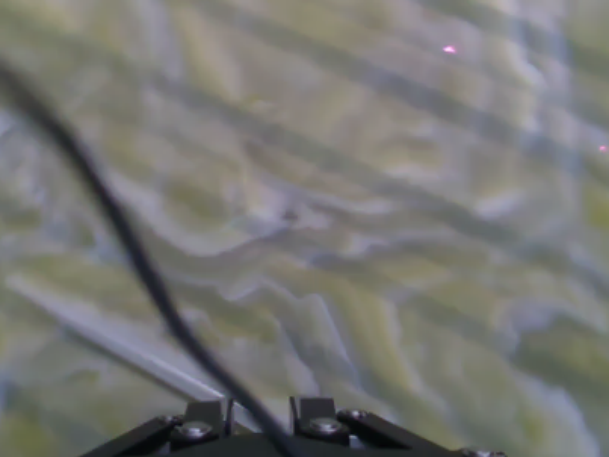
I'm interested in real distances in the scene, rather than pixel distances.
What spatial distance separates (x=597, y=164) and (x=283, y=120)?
0.132m

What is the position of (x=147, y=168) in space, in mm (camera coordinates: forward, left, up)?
(297, 69, 26)

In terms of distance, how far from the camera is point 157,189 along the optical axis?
29.7cm

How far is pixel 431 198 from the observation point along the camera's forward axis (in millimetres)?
293

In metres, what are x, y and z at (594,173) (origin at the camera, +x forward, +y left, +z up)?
(0.290, -0.120, 0.023)

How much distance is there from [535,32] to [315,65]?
0.302 feet

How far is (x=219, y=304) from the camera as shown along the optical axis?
0.299m

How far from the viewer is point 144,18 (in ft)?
0.962

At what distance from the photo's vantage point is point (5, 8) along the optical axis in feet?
0.968

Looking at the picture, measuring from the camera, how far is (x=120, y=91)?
0.295 metres

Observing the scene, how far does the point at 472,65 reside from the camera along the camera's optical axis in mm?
289

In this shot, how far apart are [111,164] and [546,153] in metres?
0.186

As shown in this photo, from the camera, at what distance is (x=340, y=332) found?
29.8 cm

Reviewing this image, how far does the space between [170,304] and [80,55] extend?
0.116 metres

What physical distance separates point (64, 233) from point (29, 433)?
92mm

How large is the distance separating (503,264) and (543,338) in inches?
1.38

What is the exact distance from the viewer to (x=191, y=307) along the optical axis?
0.300m

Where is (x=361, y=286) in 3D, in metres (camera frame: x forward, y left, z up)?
(0.296, -0.025, -0.025)
